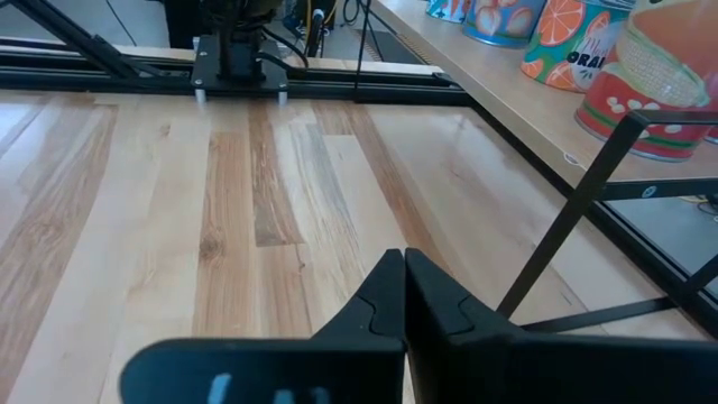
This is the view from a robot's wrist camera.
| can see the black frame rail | Yes |
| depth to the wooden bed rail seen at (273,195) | Wooden bed rail not found |
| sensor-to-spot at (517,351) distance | 4 cm |
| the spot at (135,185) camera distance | 33 cm |
